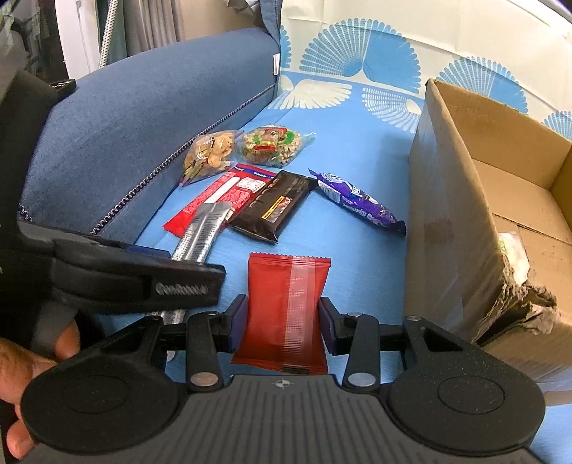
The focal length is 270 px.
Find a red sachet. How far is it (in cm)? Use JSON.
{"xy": [282, 337], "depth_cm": 13.3}
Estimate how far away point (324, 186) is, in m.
0.286
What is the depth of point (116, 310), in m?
0.089
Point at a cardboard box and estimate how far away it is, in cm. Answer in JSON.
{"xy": [487, 170], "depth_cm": 29.7}
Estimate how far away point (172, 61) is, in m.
0.277
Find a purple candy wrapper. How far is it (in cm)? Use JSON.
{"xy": [344, 193], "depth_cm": 27.1}
